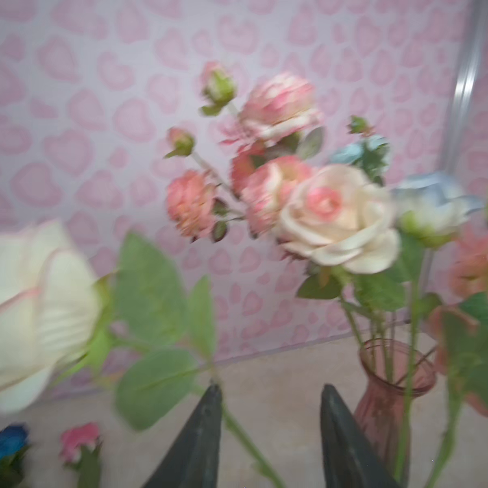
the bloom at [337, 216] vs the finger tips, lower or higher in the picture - Higher.
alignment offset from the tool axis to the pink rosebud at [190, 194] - Left 3.3 in, up 0.0 in.
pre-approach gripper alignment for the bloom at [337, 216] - Right 1.8 in, up 0.8 in.
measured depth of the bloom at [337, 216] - 7.1 in.
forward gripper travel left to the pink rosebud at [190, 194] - 8.7 in.
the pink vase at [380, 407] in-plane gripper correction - Right 6.0 in, down 10.6 in.
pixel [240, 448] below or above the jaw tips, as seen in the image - Below.
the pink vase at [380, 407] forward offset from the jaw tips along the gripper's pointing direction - 6.9 in.
